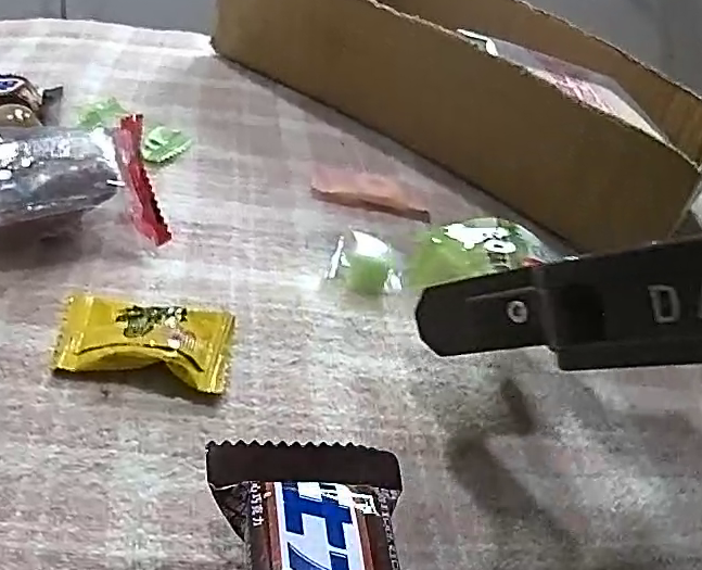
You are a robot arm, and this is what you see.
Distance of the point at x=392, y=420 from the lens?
17.4 centimetres
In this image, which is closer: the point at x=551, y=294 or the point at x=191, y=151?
the point at x=551, y=294
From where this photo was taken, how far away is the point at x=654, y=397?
21.5 centimetres
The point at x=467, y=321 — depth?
16.2 centimetres
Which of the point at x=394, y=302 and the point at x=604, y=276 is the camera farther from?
the point at x=394, y=302
